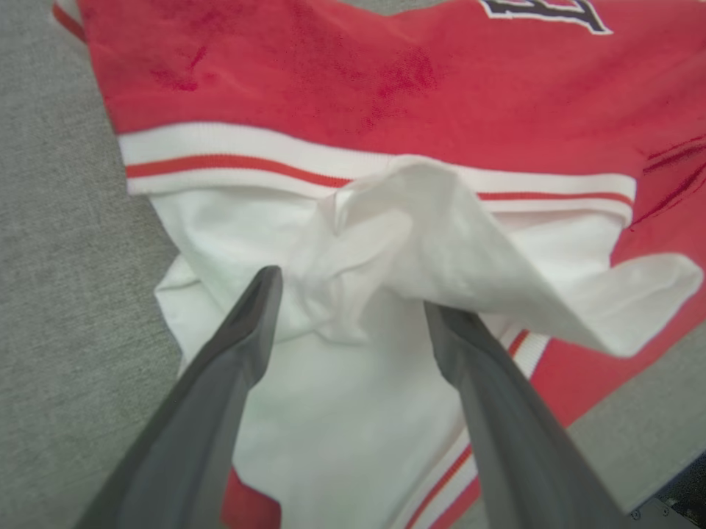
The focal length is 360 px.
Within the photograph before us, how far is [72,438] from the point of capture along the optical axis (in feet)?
0.33

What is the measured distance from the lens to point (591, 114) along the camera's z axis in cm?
15.0

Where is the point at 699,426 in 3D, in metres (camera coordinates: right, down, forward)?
(0.143, 0.067, 0.148)

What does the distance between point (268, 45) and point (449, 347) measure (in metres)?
0.11

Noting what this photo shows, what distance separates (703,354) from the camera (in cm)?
15.5

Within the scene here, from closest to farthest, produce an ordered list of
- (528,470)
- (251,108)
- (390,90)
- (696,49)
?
(528,470) → (251,108) → (390,90) → (696,49)

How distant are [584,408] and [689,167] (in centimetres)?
12.0

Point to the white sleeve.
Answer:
(381, 242)

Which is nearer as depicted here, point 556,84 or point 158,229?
point 158,229

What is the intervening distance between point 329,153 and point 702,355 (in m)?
0.18

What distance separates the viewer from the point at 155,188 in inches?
3.89

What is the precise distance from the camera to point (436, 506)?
108 millimetres

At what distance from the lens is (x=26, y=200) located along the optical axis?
0.11m

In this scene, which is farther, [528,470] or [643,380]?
[643,380]

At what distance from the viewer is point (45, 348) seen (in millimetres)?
102

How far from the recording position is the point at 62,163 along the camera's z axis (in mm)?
113

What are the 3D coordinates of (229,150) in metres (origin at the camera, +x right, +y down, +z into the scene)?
(-0.037, -0.034, 0.103)

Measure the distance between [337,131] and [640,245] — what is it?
128 mm
